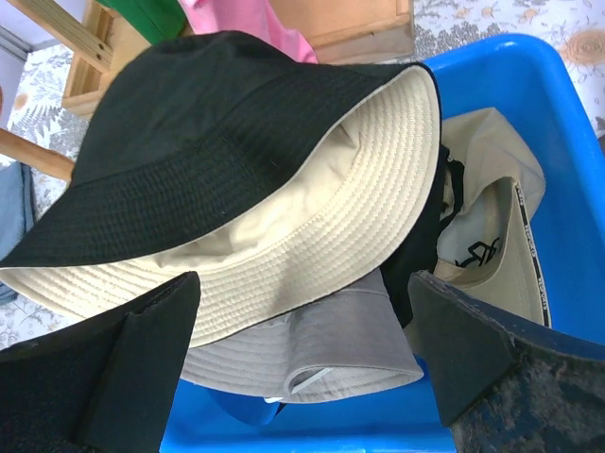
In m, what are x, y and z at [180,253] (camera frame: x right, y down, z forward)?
(-0.101, 0.018, 0.296)

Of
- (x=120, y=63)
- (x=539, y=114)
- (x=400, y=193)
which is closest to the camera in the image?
(x=400, y=193)

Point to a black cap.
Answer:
(444, 198)

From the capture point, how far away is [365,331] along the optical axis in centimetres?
21.2

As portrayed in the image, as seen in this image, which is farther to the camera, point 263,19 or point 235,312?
point 263,19

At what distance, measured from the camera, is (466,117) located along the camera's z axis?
356 millimetres

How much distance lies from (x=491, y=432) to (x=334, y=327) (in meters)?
0.130

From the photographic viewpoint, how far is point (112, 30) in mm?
694

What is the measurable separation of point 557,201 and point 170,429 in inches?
14.96

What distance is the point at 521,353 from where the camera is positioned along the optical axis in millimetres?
72

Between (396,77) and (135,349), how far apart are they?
16.7 cm

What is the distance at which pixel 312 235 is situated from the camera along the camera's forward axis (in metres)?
0.256

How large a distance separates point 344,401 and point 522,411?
0.920 ft

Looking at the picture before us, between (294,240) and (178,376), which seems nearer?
(178,376)

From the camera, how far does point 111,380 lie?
8.3 centimetres

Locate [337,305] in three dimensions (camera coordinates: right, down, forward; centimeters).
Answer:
(1.9, 4.5, 22.3)

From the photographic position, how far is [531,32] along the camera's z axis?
422 mm

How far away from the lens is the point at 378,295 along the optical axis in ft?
0.780

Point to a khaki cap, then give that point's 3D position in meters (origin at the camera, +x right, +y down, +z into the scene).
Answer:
(492, 226), at (0.187, -0.004, 0.370)
